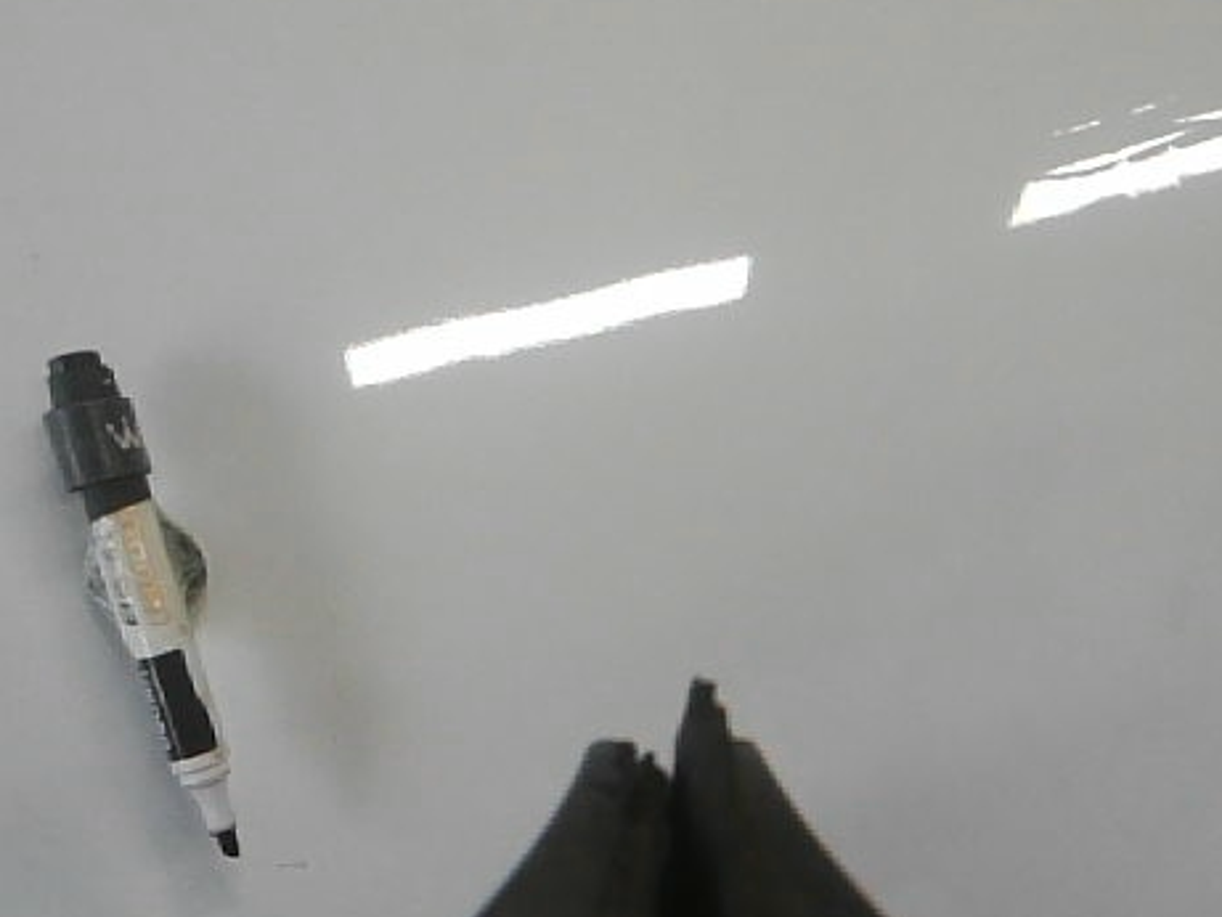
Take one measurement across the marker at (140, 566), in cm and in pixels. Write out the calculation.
Physical size ≈ 13.8 cm
Edge pixels: (67, 353), (238, 847)
Size in pixels = sqrt((238 - 67)^2 + (847 - 353)^2) = 523 px
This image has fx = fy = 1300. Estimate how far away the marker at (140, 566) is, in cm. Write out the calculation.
Distance from the camera = focal length * physical size / size in pixels = 1300 * 13.8 / 523 = 34.3 cm
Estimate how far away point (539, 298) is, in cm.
39.2
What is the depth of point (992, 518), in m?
0.434
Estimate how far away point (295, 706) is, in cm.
37.7
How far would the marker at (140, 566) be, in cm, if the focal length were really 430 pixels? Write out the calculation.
Distance from the camera = focal length * physical size / size in pixels = 430 * 13.8 / 523 = 11.3 cm
